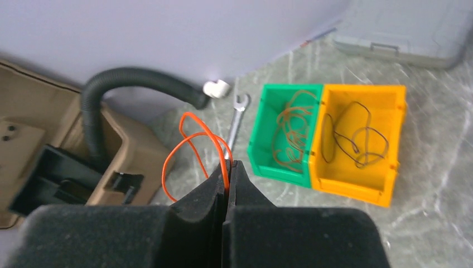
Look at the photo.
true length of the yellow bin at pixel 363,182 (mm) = 180
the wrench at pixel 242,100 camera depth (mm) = 604
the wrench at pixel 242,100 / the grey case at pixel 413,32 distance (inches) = 14.2
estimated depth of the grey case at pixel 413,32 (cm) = 39.6
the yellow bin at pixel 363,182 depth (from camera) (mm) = 413
